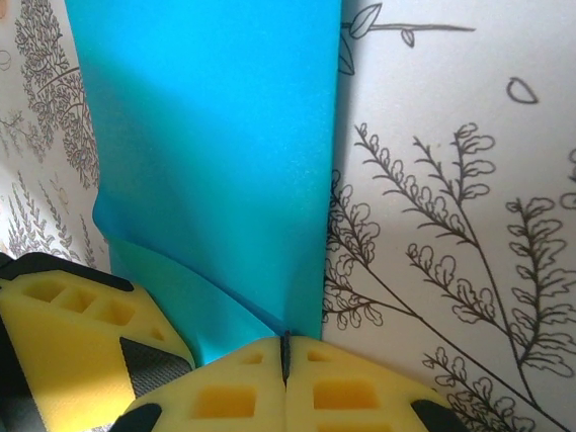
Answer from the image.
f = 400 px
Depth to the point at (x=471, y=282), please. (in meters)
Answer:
0.062
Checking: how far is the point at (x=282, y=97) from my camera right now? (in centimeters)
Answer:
7.5
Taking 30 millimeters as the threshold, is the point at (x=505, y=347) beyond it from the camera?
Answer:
yes
